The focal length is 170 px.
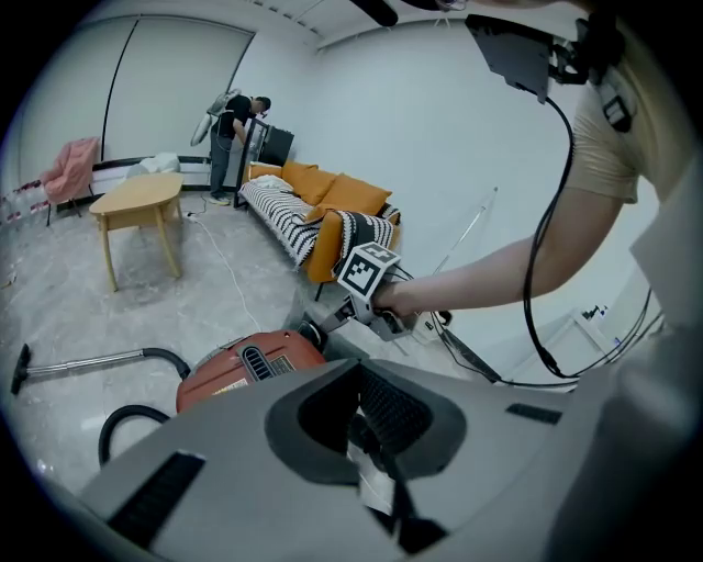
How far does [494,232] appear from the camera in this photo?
0.84 metres

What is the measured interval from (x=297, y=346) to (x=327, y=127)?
7.424 feet

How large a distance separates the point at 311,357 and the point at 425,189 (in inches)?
50.10

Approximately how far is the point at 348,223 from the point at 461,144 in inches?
39.64

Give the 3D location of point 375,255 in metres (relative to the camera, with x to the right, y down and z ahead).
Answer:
(0.032, -0.039, 0.257)

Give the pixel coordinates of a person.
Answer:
(227, 142)

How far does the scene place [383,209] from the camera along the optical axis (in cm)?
118.1

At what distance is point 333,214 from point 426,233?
2.437 ft

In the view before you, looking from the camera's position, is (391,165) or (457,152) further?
(391,165)

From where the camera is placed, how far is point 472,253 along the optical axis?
961 millimetres

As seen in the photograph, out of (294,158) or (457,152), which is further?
(294,158)

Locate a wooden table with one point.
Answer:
[137, 199]

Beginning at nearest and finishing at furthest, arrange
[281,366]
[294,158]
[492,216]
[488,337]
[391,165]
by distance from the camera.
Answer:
[281,366]
[492,216]
[488,337]
[391,165]
[294,158]

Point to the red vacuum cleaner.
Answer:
(247,368)

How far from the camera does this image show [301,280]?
3.710ft

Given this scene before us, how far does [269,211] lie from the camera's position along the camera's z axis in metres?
1.10

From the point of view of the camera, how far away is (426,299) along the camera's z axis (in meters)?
0.23

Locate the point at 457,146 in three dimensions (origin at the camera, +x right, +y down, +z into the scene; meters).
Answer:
(0.708, -0.919, 0.848)

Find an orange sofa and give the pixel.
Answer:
(331, 214)

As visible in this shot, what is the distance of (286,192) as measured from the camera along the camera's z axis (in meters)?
1.45

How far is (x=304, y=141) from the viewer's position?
5.884 ft
